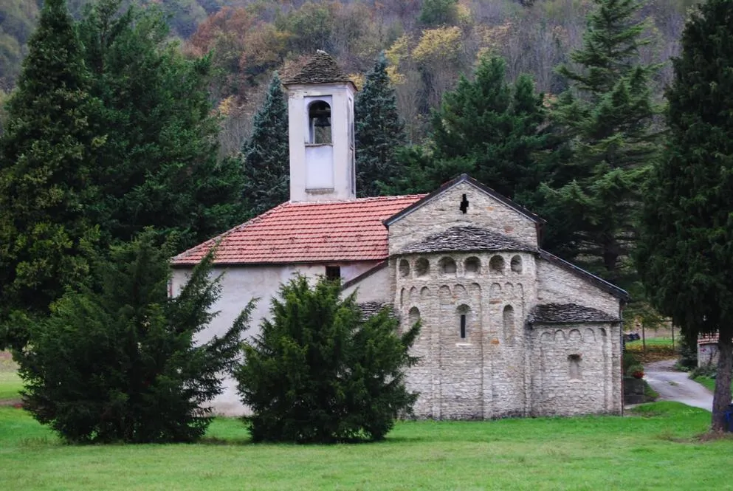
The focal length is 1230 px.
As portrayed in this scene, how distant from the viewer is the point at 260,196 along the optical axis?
63.2 metres

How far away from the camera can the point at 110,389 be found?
24.9 metres

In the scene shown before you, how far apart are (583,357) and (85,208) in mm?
17243

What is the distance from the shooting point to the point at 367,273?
1366 inches

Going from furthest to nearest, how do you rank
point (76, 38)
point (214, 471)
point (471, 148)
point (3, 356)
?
point (3, 356)
point (471, 148)
point (76, 38)
point (214, 471)

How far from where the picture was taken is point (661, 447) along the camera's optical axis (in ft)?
77.7

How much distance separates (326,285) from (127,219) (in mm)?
19235

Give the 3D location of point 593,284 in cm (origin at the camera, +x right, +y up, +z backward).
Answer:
(624, -108, -3397)

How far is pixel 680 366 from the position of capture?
50.3 meters

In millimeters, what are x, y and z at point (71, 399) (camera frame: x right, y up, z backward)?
(-5979, -3109, -24969)

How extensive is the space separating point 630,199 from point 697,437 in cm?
1987

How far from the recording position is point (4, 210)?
39.4 m

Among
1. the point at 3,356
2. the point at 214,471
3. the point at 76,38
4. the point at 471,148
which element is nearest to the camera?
the point at 214,471

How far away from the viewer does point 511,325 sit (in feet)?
109

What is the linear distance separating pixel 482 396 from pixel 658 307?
7295 mm

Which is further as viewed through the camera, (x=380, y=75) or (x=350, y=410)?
(x=380, y=75)

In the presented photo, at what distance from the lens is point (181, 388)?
25141mm

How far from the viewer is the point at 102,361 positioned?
25.2 m

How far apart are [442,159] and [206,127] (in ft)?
32.9

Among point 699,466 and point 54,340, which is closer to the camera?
point 699,466

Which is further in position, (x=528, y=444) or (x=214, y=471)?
(x=528, y=444)

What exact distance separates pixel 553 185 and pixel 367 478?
3019 cm

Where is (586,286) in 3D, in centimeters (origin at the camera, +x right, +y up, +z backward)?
(608, -114, -3409)
